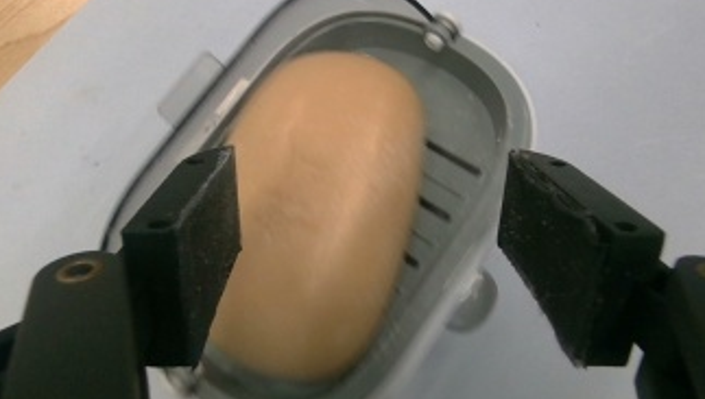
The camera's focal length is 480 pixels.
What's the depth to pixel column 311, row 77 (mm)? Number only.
141
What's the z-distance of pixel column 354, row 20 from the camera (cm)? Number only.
14.5
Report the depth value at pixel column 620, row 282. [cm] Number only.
7.6
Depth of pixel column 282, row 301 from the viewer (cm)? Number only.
12.6
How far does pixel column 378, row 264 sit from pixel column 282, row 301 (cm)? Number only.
2.8
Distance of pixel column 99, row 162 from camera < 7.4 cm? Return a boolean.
false
